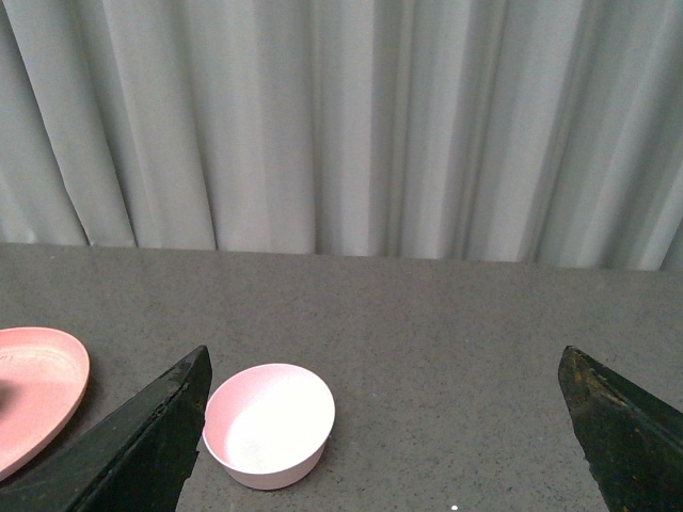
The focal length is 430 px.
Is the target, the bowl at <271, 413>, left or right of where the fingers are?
left

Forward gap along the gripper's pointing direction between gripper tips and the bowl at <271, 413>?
~9.1 inches

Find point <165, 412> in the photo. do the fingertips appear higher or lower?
higher

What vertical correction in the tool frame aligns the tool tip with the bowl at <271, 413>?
down 11.5 inches

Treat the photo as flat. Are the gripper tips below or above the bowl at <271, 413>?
above

